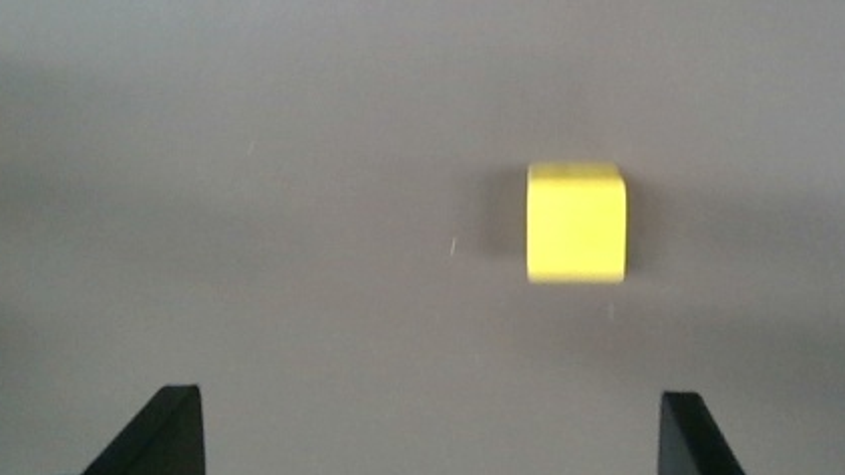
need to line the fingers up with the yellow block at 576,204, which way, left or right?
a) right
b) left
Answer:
a) right
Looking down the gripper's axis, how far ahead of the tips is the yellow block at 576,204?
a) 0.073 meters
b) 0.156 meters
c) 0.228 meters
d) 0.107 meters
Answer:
c) 0.228 meters
